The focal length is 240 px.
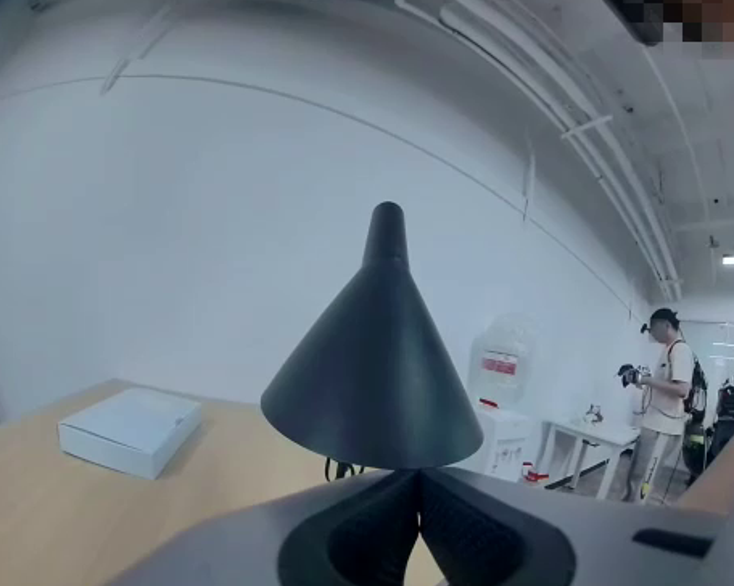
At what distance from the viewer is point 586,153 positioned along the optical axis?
1.315 m

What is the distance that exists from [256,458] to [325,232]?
2.804 ft

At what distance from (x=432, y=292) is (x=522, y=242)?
82.8cm

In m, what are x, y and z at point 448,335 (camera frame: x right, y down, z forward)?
(0.411, 0.212, 1.169)

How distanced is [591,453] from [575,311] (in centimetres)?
177.4

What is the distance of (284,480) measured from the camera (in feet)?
1.387

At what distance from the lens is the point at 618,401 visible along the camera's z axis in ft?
6.234

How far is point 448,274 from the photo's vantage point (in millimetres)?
1206

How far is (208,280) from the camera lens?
0.884 metres

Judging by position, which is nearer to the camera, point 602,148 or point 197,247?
point 197,247

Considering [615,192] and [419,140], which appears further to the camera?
[615,192]

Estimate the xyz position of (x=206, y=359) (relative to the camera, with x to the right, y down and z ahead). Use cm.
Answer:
(-61.8, 22.9, 84.3)

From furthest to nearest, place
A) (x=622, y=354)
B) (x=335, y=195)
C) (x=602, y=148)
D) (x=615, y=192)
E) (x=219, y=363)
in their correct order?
(x=622, y=354) > (x=615, y=192) > (x=602, y=148) > (x=335, y=195) > (x=219, y=363)

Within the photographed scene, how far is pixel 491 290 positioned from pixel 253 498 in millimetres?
1398

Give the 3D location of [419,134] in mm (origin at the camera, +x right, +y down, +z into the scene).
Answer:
(258, -896, 1259)

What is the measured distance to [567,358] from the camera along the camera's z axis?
1505 mm

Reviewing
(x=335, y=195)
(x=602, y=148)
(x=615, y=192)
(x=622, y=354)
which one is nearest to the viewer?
(x=335, y=195)

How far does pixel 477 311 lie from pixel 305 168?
1105 millimetres

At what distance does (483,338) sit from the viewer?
117.2 cm

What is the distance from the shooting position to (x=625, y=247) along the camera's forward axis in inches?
86.56

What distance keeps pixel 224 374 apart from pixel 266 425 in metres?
0.301

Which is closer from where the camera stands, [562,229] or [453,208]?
[453,208]

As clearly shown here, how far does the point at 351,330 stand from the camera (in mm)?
165
